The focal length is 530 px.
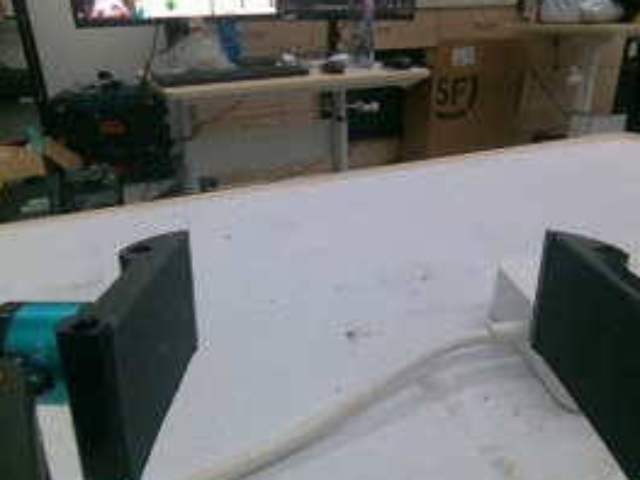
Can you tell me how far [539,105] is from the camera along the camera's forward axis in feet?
9.146

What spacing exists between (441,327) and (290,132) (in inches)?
71.75

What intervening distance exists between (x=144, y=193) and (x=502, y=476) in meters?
2.664

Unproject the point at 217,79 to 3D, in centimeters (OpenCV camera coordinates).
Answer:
(-29.2, -45.7, 152.3)

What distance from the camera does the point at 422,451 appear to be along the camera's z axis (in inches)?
7.79

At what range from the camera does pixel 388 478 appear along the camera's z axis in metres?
0.187

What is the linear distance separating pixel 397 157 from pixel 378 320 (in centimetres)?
269.9

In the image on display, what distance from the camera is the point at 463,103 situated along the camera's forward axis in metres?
2.690

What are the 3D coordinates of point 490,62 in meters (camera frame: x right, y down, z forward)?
(0.848, -0.884, 2.664)

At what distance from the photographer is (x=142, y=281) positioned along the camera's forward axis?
0.085 metres

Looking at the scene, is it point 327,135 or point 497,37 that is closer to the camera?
point 327,135

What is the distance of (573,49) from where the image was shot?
2578mm

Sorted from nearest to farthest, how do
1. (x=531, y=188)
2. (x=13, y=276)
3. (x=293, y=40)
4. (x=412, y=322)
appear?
(x=412, y=322), (x=13, y=276), (x=531, y=188), (x=293, y=40)

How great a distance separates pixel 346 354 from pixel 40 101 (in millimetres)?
2909

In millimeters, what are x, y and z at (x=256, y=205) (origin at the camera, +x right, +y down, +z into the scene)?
(-54, -29, 454)

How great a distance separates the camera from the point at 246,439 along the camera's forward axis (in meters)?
0.207

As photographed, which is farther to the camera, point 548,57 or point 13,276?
point 548,57

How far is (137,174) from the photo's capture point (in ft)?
9.199

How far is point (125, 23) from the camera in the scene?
1566 millimetres

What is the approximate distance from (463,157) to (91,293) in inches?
16.12

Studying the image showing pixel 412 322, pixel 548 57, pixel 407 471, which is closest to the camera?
pixel 407 471

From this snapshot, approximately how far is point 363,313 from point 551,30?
2.297m

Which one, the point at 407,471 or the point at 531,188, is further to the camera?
the point at 531,188
